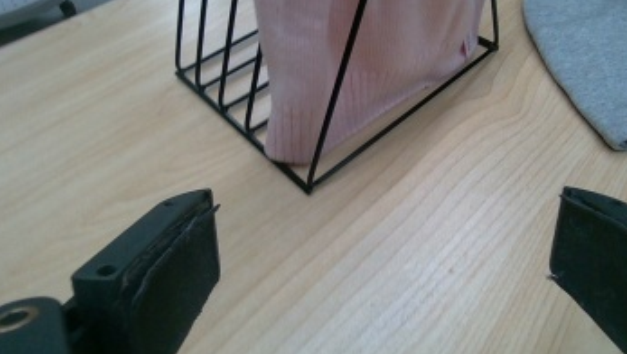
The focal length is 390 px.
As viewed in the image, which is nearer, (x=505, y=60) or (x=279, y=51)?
(x=279, y=51)

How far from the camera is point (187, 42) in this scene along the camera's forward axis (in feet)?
1.114

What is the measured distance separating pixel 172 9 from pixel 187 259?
356 millimetres

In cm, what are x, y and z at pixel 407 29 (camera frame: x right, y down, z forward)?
(4.9, -7.7, 20.2)

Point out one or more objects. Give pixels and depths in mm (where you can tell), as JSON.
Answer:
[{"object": "pink beanie", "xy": [365, 49], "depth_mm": 200}, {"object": "rack", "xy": [232, 49]}]

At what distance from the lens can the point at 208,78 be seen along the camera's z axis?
0.304m

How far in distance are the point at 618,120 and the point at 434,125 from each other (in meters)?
0.111

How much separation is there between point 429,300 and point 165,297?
14.0 cm

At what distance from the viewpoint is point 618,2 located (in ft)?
1.007

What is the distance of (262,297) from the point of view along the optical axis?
193 millimetres

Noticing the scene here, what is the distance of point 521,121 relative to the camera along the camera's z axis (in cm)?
24.4

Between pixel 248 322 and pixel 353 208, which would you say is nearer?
pixel 248 322

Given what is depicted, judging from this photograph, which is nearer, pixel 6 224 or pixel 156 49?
pixel 6 224

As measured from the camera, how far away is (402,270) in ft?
0.632

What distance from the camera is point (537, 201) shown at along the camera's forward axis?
207 millimetres

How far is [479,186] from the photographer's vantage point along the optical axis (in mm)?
218

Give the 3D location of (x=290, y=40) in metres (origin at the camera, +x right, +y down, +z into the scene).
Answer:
(-0.010, -0.062, 0.180)

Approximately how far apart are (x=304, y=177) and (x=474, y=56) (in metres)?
0.166
